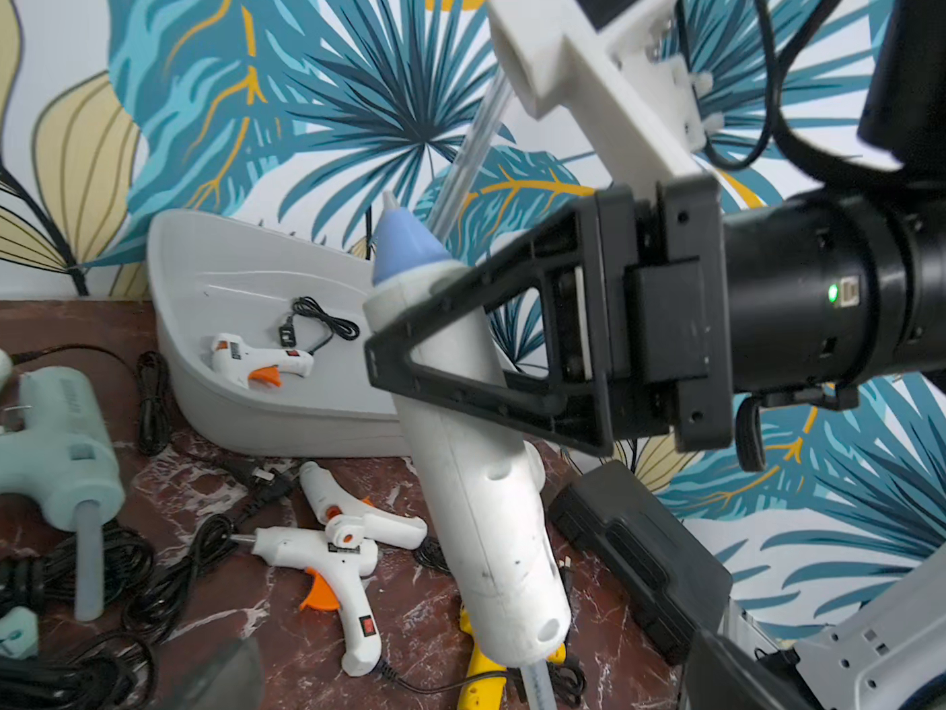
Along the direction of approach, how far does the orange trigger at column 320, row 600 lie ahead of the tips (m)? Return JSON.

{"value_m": 0.192}

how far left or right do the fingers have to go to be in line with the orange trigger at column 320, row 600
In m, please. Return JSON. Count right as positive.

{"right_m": -0.123}

